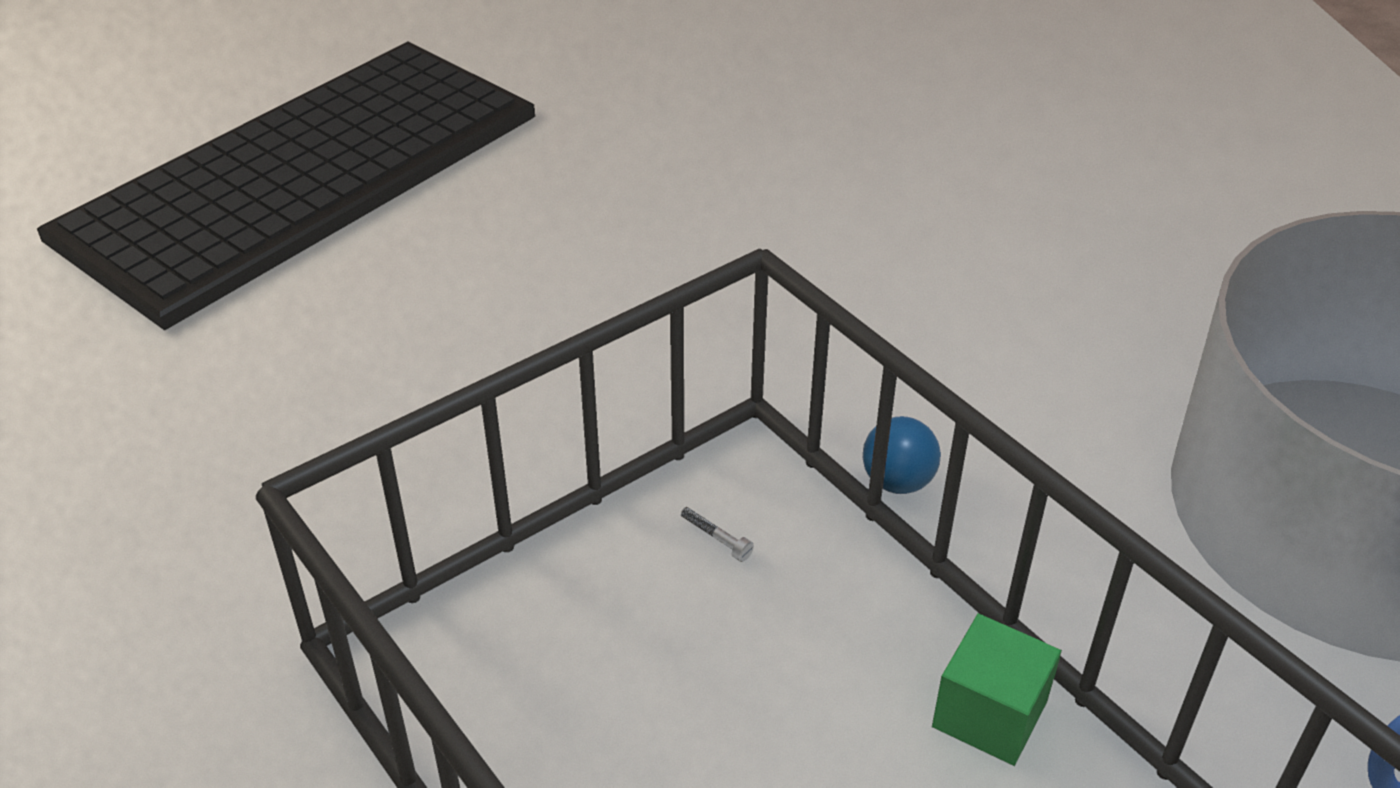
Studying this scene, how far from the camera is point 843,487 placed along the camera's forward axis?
0.748 m

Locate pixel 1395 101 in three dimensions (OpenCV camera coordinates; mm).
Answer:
(492, -207, 1037)

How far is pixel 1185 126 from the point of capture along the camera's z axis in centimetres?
101.2

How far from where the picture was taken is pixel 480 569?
72.0 cm

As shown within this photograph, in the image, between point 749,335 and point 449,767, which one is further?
point 749,335

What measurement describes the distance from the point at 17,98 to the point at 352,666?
2.028 feet

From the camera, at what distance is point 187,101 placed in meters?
1.032

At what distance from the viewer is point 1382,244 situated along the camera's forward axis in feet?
2.476

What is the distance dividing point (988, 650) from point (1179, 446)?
0.188 m

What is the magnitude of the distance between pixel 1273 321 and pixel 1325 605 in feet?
0.568

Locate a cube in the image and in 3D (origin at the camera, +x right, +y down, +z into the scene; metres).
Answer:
[995,688], at (0.125, 0.125, 0.621)

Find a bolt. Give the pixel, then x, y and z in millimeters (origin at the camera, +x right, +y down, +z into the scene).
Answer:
(733, 543), at (16, 74, 722)

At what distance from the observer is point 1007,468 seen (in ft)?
2.530

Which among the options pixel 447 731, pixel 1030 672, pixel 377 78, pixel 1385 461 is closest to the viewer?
pixel 447 731

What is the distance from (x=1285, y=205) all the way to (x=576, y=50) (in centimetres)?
50.7

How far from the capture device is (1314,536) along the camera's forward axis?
2.150 ft

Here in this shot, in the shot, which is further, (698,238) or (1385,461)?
(698,238)

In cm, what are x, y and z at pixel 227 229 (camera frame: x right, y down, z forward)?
(-28.8, -10.0, 89.4)

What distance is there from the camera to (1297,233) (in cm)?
74.1
